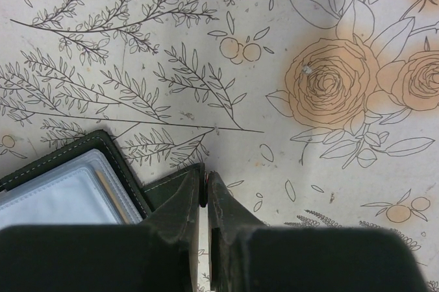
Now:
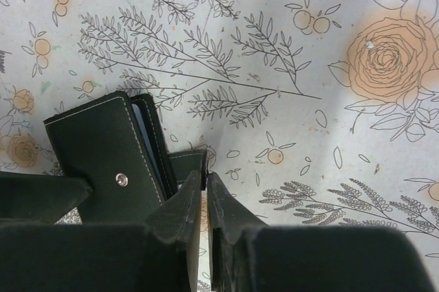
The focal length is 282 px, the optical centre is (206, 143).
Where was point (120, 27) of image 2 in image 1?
[28, 73]
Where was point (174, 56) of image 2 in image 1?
[95, 100]
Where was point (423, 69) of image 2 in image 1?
[368, 91]
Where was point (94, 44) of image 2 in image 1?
[3, 94]
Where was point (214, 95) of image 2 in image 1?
[148, 138]
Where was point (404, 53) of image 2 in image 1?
[346, 76]
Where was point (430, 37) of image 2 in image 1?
[371, 57]
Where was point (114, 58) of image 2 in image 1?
[30, 108]
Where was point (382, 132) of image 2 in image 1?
[333, 161]
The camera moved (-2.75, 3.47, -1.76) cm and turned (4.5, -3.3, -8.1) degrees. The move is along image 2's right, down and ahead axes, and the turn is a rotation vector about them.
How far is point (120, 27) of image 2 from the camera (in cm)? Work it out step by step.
In image 1: (28, 73)
Lens distortion: small
Without the rotation = (28, 73) rotated by (-4.5, 3.3, 8.1) degrees = (62, 76)
Shift in x = 62 − 120 = -58 px
Pixels from centre = 62 − 206 = -144 px
Depth = (focal length × move right − pixels from centre × move ahead) / shift = (282 × (-2.75) − (-144) × (-1.76)) / (-58) = (-775.5 − 253.44) / (-58) = -1028.94 / (-58) = 17.7 cm
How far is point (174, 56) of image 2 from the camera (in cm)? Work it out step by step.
In image 1: (95, 100)
Lens distortion: small
Without the rotation = (95, 100) rotated by (-4.5, 3.3, 8.1) degrees = (120, 109)
Shift in x = 120 − 174 = -54 px
Pixels from centre = 120 − 206 = -86 px
Depth = (focal length × move right − pixels from centre × move ahead) / shift = (282 × (-2.75) − (-86) × (-1.76)) / (-54) = (-775.5 − 151.36) / (-54) = -926.86 / (-54) = 17.2 cm
